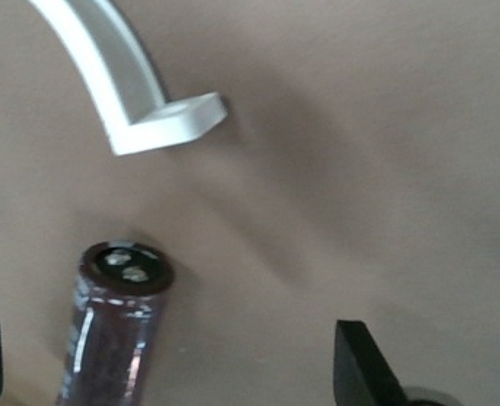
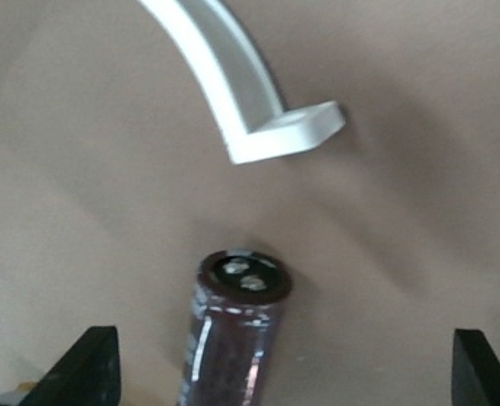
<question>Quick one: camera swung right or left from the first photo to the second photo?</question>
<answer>Left.</answer>
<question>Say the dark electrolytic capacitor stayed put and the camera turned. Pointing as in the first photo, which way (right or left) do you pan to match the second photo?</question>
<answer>Left.</answer>
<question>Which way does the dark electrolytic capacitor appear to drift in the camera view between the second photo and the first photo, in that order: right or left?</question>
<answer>Left.</answer>
